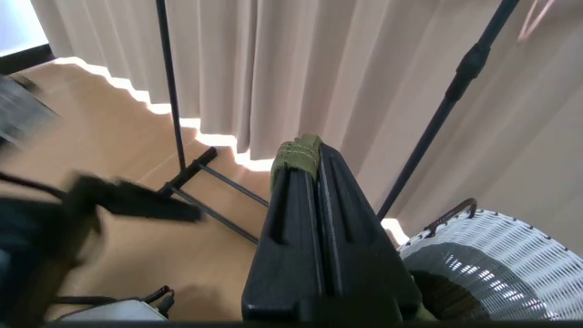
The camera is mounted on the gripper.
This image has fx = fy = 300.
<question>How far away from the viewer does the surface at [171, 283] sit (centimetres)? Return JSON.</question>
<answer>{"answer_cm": 90.2}</answer>
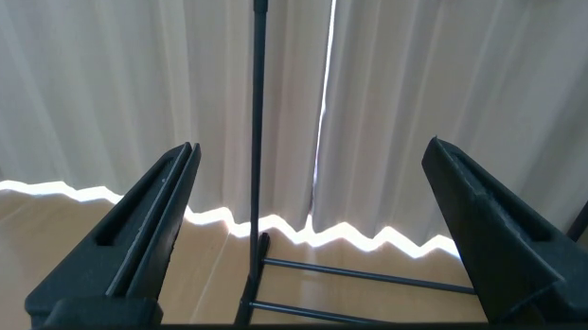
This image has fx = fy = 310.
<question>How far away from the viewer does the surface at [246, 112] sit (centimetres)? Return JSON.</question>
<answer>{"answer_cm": 91.6}</answer>
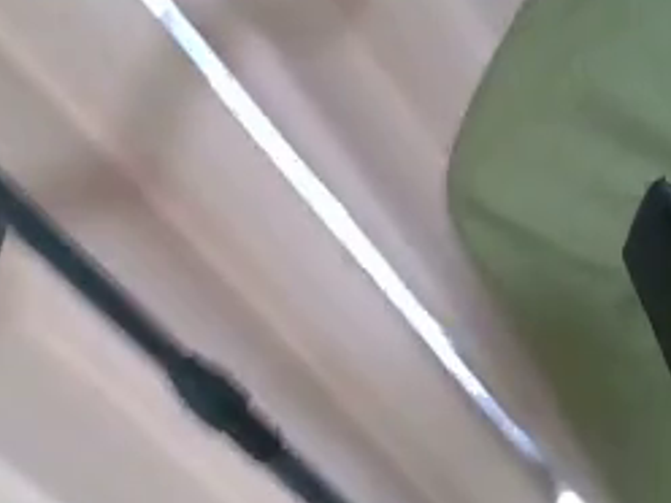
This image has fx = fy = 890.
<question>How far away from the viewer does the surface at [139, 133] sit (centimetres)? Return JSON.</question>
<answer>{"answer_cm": 73.0}</answer>
